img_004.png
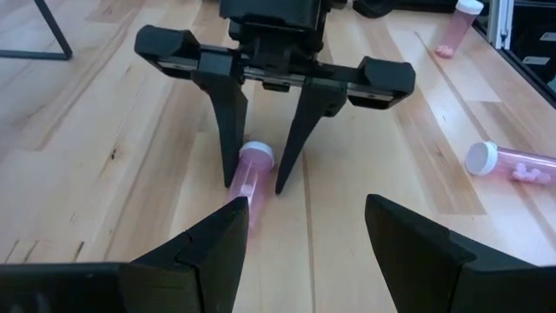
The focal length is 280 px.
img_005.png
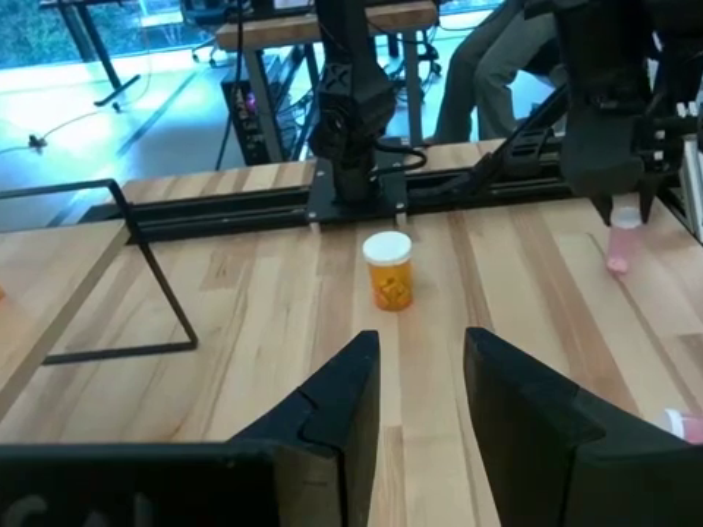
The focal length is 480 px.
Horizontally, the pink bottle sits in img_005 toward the right.
